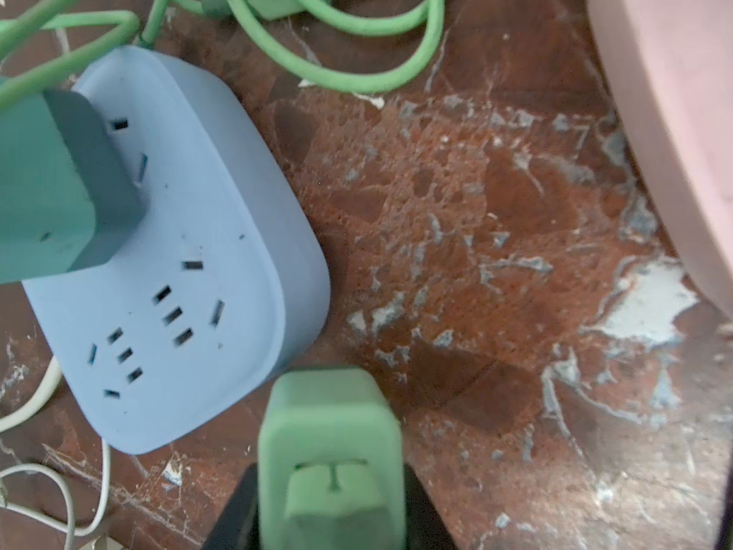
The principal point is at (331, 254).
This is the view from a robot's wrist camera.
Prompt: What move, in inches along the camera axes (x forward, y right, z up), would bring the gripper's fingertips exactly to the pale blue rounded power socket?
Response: [0.8, -1.7, 1.3]

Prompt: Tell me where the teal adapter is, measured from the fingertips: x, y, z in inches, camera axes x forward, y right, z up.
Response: [-0.3, -2.4, 2.4]

